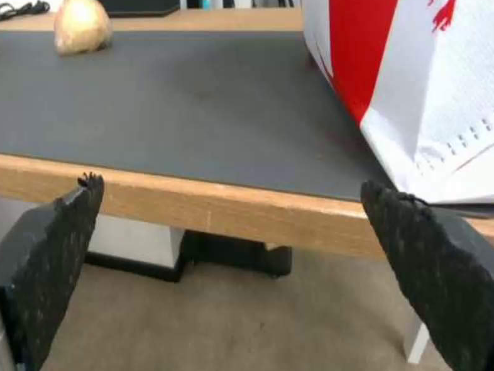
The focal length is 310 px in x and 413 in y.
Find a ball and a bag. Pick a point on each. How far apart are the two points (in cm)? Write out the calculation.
Ball: at (82, 23), depth ~ 44.7 cm
Bag: at (406, 55), depth ~ 16.2 cm
Offset in the image plane ~ 31.4 cm
Depth offset = 44.7 - 16.2 = 28.5 cm
Distance = sqrt(offset in the image plane**2 + depth offset**2) = sqrt(31.4**2 + 28.5**2) = 42.4 cm
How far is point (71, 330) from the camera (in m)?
1.068
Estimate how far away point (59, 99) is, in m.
0.335
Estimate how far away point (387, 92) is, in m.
0.176
